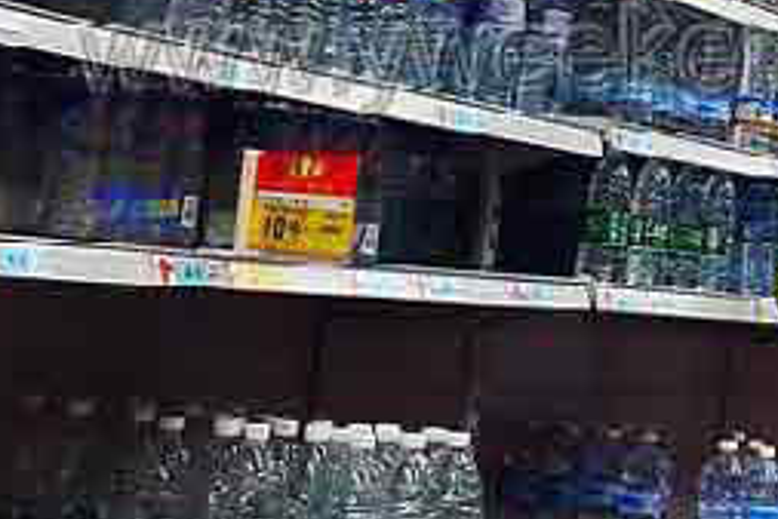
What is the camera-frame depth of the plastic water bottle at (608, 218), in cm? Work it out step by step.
Opposite edges: (617, 154), (599, 282)
True span across the line of sight ≈ 27.8 cm
Apparent span = √((617 − 599)² + (282 − 154)²) = 129 px
Focal length ≈ 2030 px
Distance = focal length × true span / apparent span = 2030 × 27.8 / 129 = 437.5 cm
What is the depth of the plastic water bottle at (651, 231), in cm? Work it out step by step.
Opposite edges: (655, 161), (644, 288)
True span across the line of sight ≈ 28.8 cm
Apparent span = √((655 − 644)² + (288 − 161)²) = 127 px
Distance = focal length × true span / apparent span = 2030 × 28.8 / 127 = 460.3 cm
